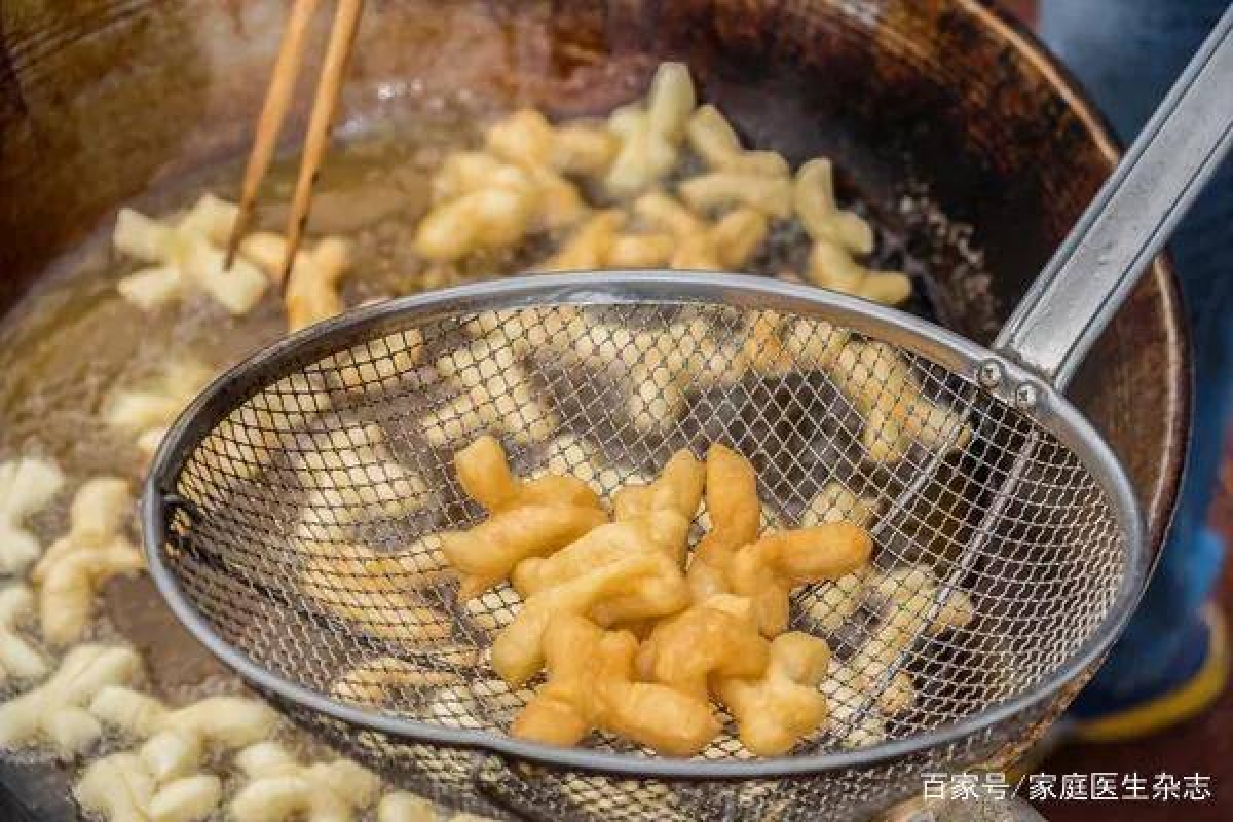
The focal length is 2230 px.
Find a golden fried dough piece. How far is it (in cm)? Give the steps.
Position in the image: (609, 695)
Edge pixels: (549, 673), (714, 736)
Size in the image = sqrt((714 - 549)^2 + (736 - 673)^2) = 177 px
Physical size ≈ 4.7 cm
Depth = focal length * physical size / size in the image = 2230 * 4.7 / 177 = 59.2 cm
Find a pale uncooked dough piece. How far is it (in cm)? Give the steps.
Position in the image: (183, 726)
Edge pixels: (91, 712), (272, 730)
Size in the image = sqrt((272 - 91)^2 + (730 - 712)^2) = 182 px
Physical size ≈ 5.7 cm
Depth = focal length * physical size / size in the image = 2230 * 5.7 / 182 = 69.8 cm
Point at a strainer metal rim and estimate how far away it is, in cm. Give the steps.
Position in the image: (644, 288)
Edge pixels: (151, 486), (1137, 510)
Size in the image = sqrt((1137 - 151)^2 + (510 - 486)^2) = 986 px
Physical size ≈ 28.3 cm
Depth = focal length * physical size / size in the image = 2230 * 28.3 / 986 = 64.0 cm
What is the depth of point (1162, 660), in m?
0.890
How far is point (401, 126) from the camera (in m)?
0.906
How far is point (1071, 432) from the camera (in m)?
0.624
